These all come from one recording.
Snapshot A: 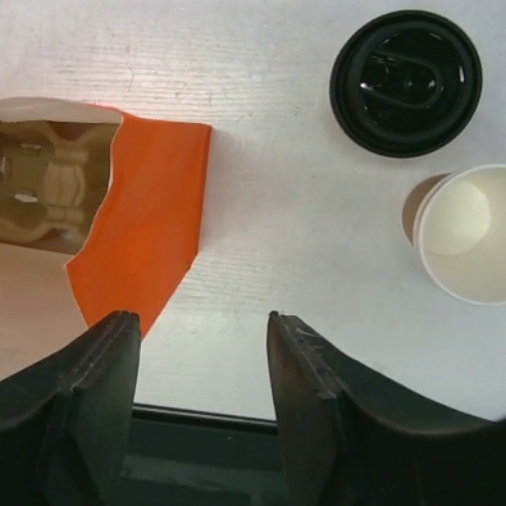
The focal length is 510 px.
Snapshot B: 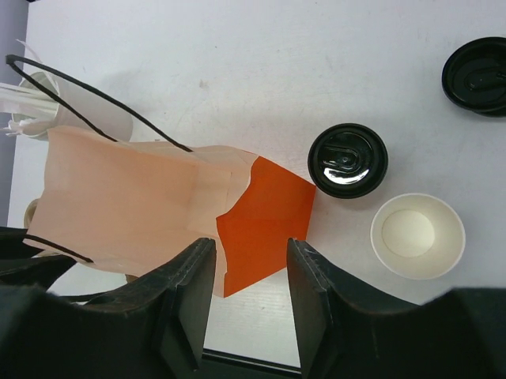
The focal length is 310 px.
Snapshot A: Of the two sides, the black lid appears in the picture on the right.
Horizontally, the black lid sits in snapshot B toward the right.
